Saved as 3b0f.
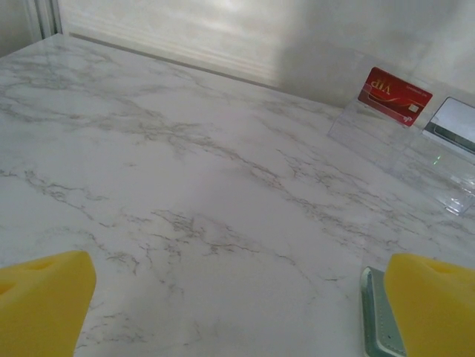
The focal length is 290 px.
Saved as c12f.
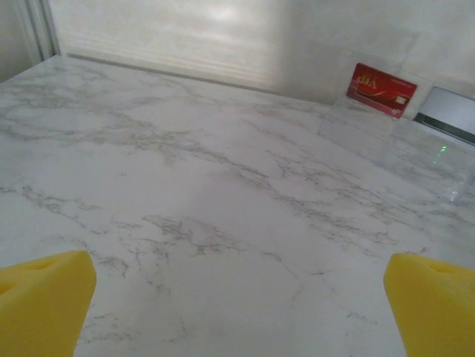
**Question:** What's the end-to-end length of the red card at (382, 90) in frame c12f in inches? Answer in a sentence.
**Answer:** The maximum extent of the red card at (382, 90) in frame c12f is roughly 3.3 inches.

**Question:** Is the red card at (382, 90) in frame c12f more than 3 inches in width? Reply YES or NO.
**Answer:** NO

